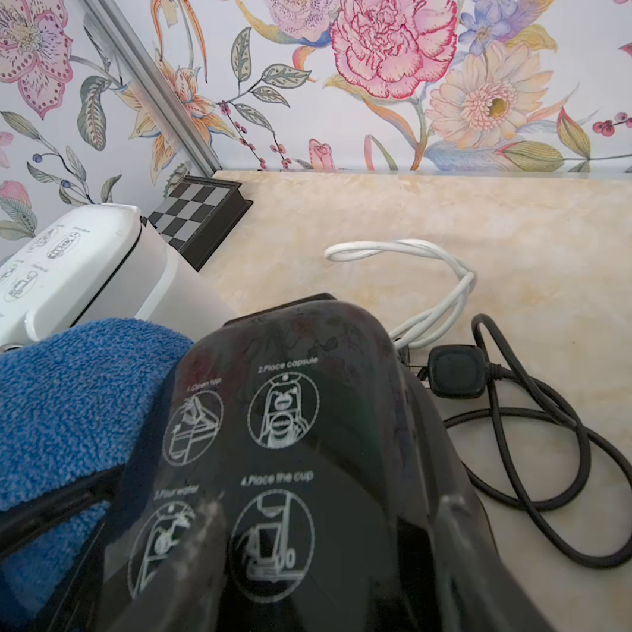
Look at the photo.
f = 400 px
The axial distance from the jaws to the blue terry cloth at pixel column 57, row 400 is 46 mm.
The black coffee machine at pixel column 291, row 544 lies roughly 12 mm from the fingertips.
